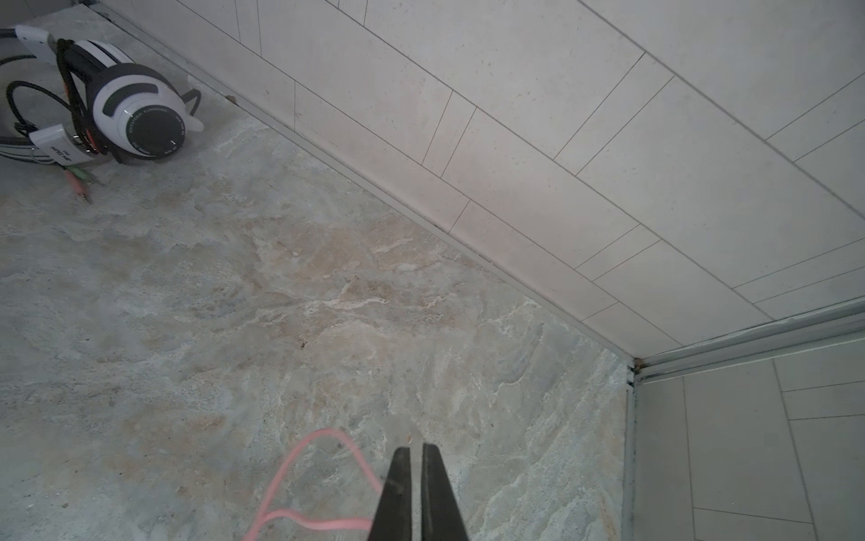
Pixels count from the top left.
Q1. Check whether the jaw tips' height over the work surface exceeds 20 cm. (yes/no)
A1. yes

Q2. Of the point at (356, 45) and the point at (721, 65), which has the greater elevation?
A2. the point at (721, 65)

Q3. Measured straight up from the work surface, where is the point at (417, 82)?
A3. approximately 17.3 cm

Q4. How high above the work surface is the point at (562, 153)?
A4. approximately 20.6 cm

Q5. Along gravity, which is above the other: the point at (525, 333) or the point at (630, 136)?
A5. the point at (630, 136)

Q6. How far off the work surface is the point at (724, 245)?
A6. approximately 23.2 cm

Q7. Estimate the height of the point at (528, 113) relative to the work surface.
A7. approximately 22.1 cm

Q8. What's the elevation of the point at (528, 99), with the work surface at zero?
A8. approximately 23.3 cm

